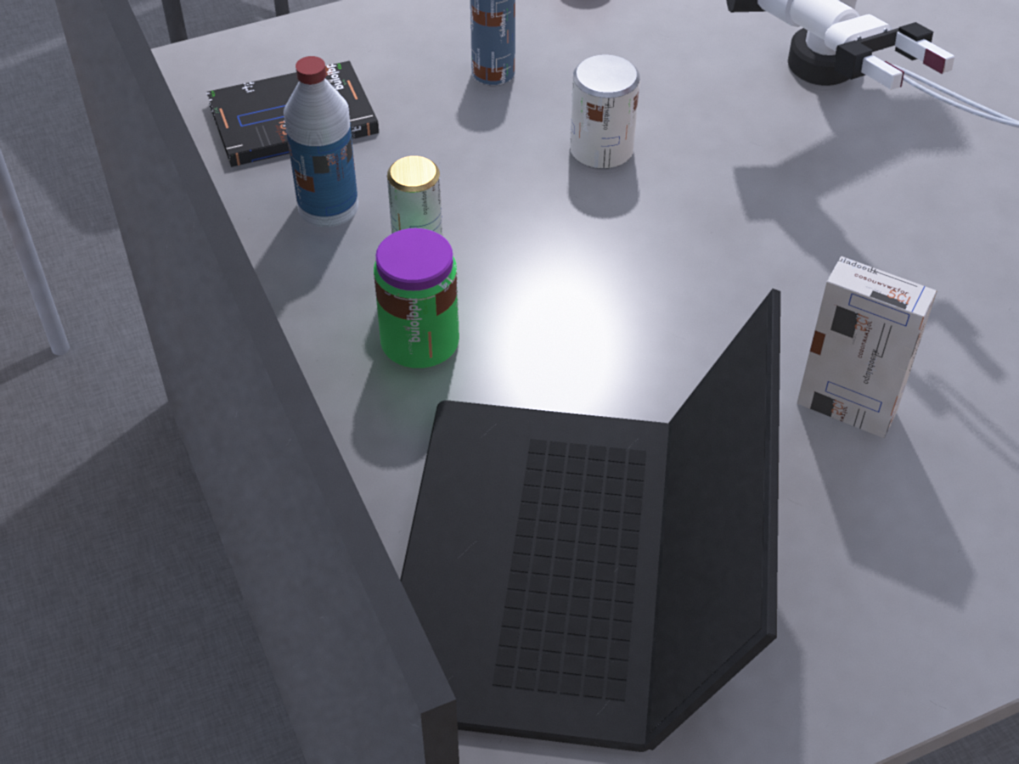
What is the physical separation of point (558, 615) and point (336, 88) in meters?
0.759

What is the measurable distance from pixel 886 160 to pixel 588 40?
40.3 centimetres

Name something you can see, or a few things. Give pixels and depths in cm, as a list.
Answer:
- can (604, 111): 156.8 cm

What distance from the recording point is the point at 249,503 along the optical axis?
1.372 metres

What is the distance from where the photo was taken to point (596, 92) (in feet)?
5.100

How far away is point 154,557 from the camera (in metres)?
2.072

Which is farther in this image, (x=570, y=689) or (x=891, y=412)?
(x=891, y=412)

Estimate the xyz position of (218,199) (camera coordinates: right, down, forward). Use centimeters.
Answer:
(-20.2, -12.6, 99.3)

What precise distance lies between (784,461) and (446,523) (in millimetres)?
331

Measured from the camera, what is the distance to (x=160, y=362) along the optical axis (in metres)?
2.102

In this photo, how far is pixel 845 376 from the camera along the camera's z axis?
135.3 centimetres

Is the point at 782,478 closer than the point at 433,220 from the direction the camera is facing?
Yes

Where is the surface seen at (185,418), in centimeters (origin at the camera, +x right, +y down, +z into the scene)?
(-44.1, 5.0, 194.8)

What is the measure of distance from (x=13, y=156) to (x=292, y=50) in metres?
1.074

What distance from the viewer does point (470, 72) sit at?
1.751 m

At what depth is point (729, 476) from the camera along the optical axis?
118.0cm

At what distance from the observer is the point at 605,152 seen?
1.613m

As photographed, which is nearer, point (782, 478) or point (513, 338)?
point (782, 478)
